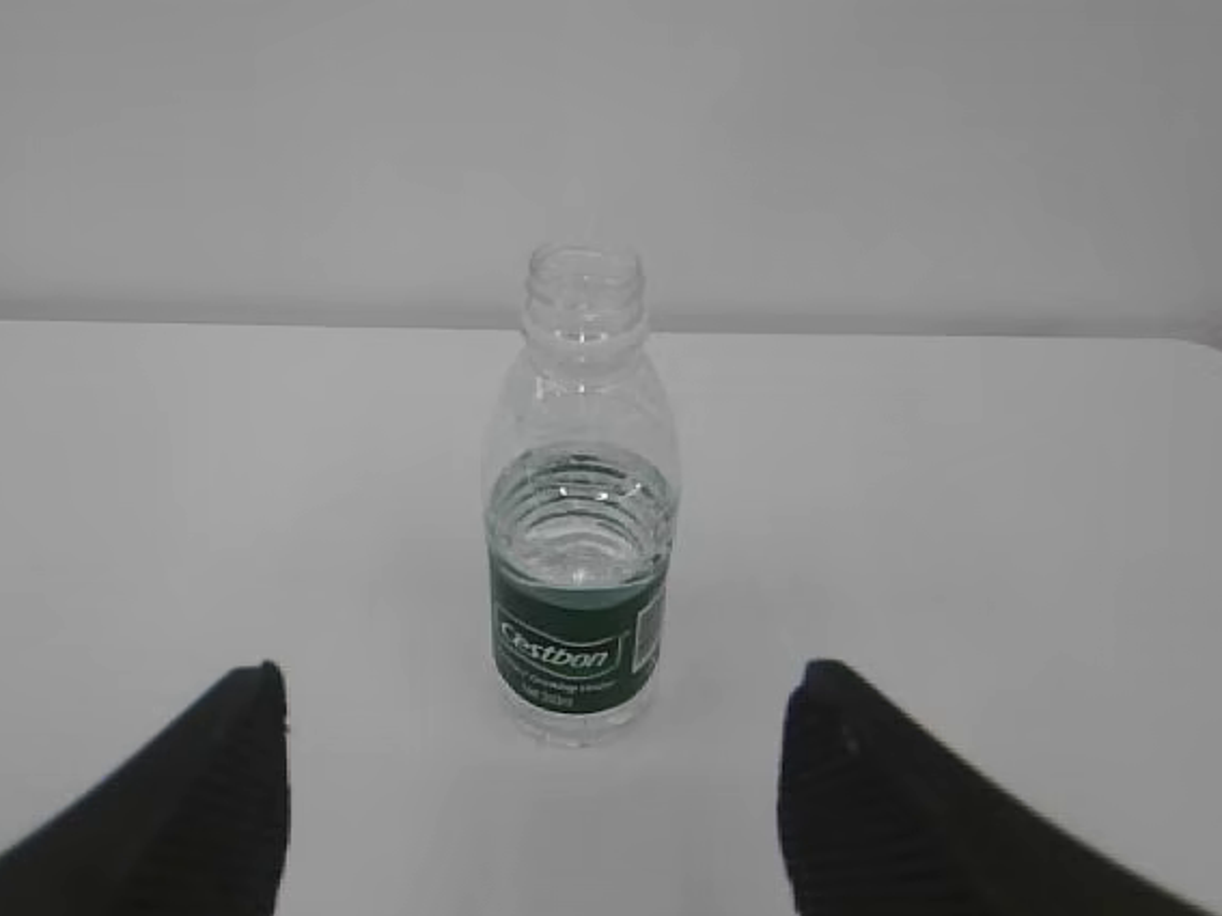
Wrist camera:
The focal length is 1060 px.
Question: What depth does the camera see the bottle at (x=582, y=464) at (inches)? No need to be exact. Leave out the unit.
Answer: 12

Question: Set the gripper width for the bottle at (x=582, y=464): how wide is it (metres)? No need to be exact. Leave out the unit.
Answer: 0.06

